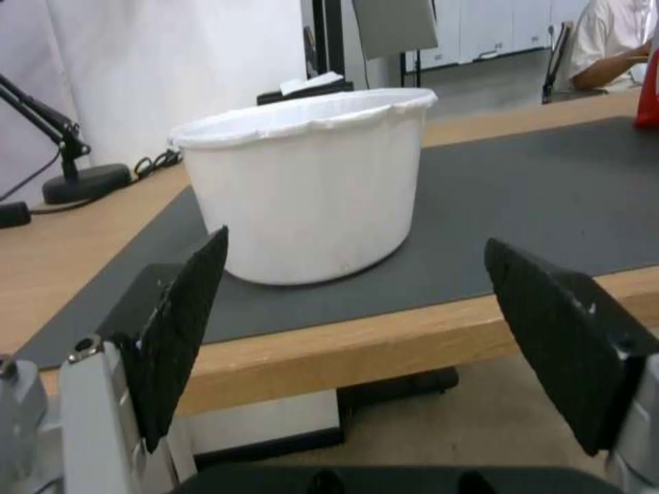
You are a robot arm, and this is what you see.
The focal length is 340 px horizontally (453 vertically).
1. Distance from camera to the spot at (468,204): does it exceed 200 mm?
Yep
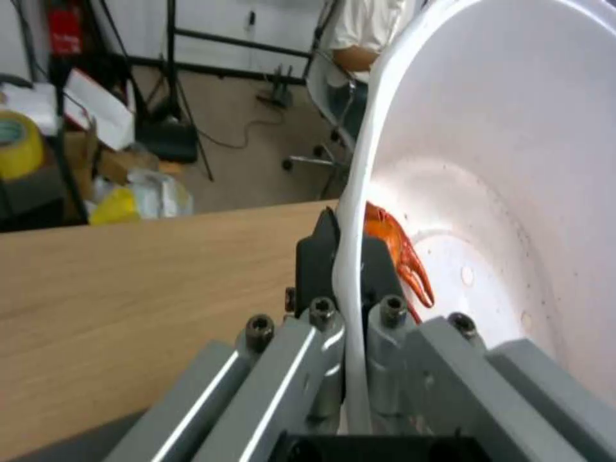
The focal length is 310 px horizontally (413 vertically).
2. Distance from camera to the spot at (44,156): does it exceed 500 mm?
Yep
